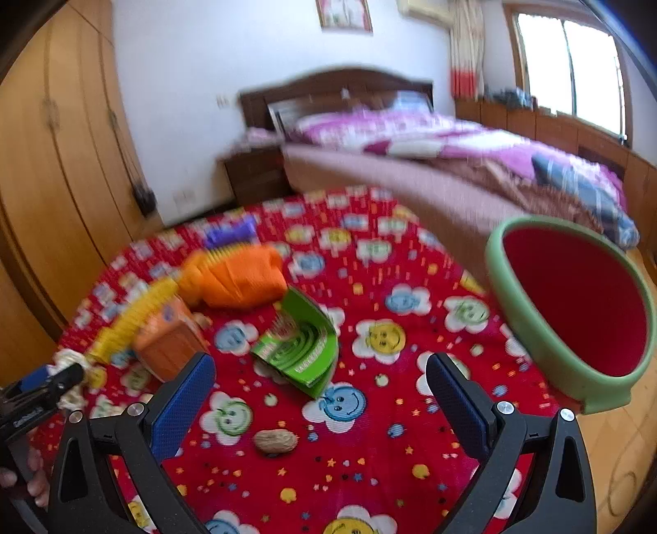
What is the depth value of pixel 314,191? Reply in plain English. The range from the camera to pixel 314,191 is 135.9 centimetres.
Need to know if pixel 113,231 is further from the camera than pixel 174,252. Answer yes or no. Yes
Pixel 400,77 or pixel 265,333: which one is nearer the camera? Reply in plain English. Weighing pixel 400,77 against pixel 265,333 for camera distance, the nearer is pixel 265,333.
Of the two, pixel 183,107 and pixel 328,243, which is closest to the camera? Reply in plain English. In the depth comparison of pixel 183,107 and pixel 328,243, the closer one is pixel 328,243.
